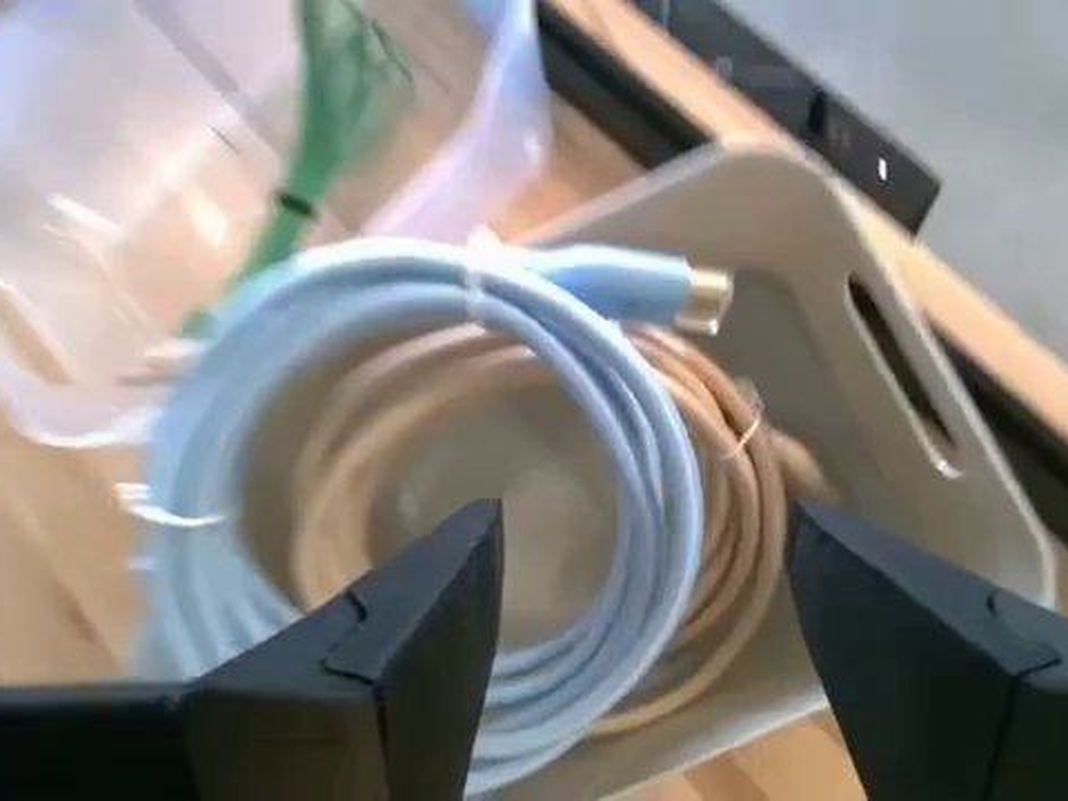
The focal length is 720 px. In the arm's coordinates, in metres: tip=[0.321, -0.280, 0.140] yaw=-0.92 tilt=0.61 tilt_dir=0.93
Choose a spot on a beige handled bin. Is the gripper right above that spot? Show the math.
Beige handled bin: at (875, 423)
Spot straight below the gripper: (681, 538)
Error right in the picture ≈ 0.052 m
Error up in the picture ≈ 0.033 m
Picture right, in the arm's axes = (cos(yaw), sin(yaw)) = (cos(-0.92), sin(-0.92)) = (0.606, -0.796)
Picture up, in the arm's axes = (-sin(yaw), cos(yaw)) = (0.796, 0.606)
Move = error right × picture right + error up × picture up = 0.052 × (0.606, -0.796) + 0.033 × (0.796, 0.606) = (0.058, -0.021) m
New position = tip + move = (0.321, -0.280) + (0.058, -0.021) = (0.379, -0.301) m
Length of the move = √(0.058² + (-0.021)²) = 0.062 m
Lined up (within 0.02 m)? 0.062 ≥ 0.02, so no
